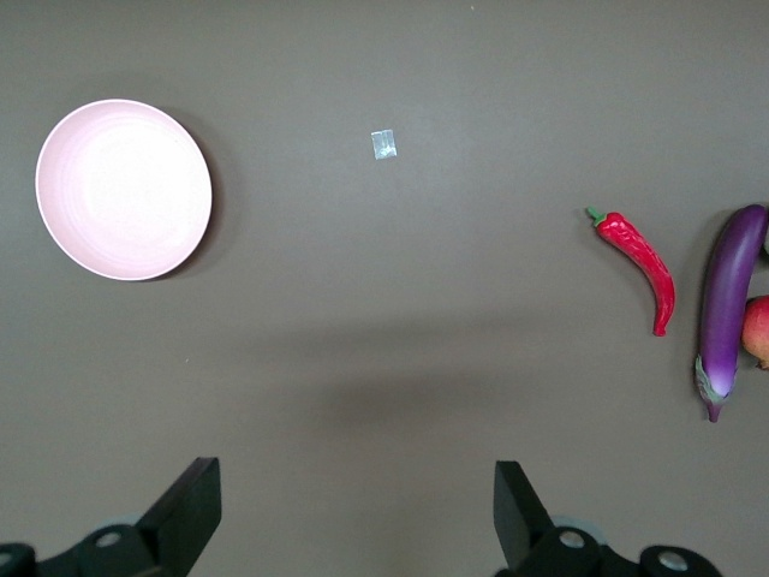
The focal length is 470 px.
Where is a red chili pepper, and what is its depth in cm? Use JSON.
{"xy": [642, 255], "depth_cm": 51.8}
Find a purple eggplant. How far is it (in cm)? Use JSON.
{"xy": [728, 303], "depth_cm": 50.9}
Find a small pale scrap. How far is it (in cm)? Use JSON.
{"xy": [383, 144], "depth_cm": 52.5}
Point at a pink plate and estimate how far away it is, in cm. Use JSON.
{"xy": [124, 188], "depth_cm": 53.2}
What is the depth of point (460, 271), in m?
0.543
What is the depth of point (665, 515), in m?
0.580
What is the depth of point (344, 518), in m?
0.592
